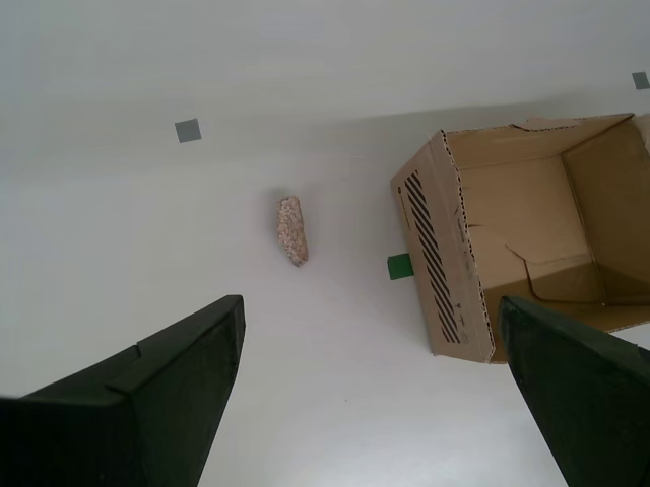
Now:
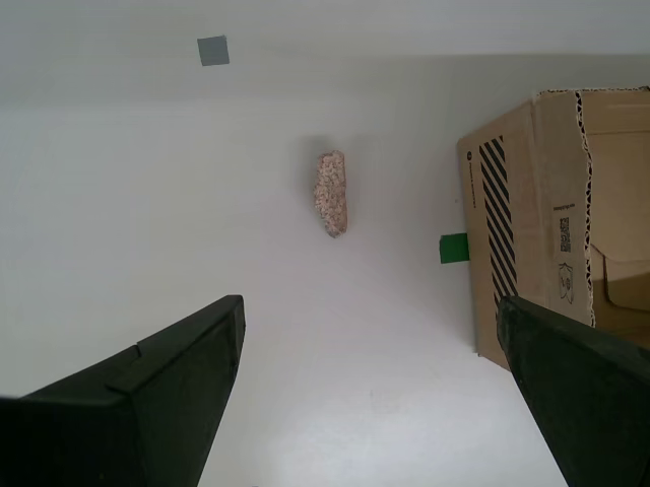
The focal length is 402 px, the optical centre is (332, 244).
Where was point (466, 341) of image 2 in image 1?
[421, 343]
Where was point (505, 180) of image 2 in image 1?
[425, 203]
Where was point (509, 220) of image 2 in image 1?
[433, 234]
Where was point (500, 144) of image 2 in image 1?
[417, 176]
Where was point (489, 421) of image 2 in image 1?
[452, 413]
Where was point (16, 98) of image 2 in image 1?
[29, 180]
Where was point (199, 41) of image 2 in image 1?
[176, 124]
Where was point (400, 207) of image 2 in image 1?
[350, 237]
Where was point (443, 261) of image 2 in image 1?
[392, 278]
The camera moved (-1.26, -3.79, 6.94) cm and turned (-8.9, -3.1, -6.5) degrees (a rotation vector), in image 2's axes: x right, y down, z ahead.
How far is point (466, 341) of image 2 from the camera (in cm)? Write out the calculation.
Same point in image 1: (421, 343)
Lens distortion: small
Corrected for the turn = (421, 343) rotated by (8.9, 3.1, 6.5) degrees = (433, 290)
Shift in y = 290 - 341 = -51 px
Pixels from centre = 290 - 244 = 46 px
Depth = (focal length * move down - pixels from centre * move ahead) / shift = (402 * (-3.79) - 46 * 6.94) / (-51) = (-1523.58 - 319.24) / (-51) = -1842.82 / (-51) = 36.1 cm
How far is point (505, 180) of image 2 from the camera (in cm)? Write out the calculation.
Same point in image 1: (425, 203)
Lens distortion: small
Corrected for the turn = (425, 203) rotated by (8.9, 3.1, 6.5) degrees = (459, 150)
Shift in x = 459 - 505 = -46 px
Pixels from centre = 459 - 332 = 127 px
Depth = (focal length * move right - pixels from centre * move ahead) / shift = (402 * (-1.26) - 127 * 6.94) / (-46) = (-506.52 - 881.38) / (-46) = -1387.9 / (-46) = 30.2 cm
